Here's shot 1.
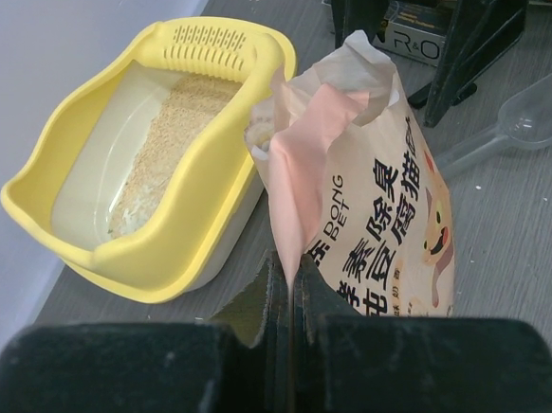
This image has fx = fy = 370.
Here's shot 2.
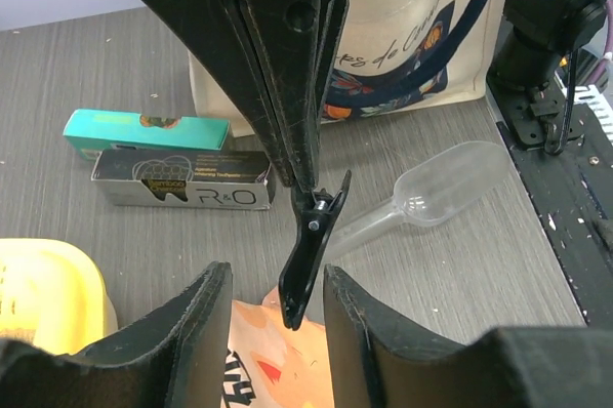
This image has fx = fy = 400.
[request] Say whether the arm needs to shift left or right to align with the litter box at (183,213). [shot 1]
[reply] Left, that's it.
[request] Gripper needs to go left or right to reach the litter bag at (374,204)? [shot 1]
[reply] My answer: right.
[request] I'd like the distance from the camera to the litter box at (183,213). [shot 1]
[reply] It's roughly 360 millimetres from the lens.
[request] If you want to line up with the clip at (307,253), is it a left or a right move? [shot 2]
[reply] From what I can see, right.
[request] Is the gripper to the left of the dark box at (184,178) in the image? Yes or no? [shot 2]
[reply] No
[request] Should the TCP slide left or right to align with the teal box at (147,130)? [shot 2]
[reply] Left!
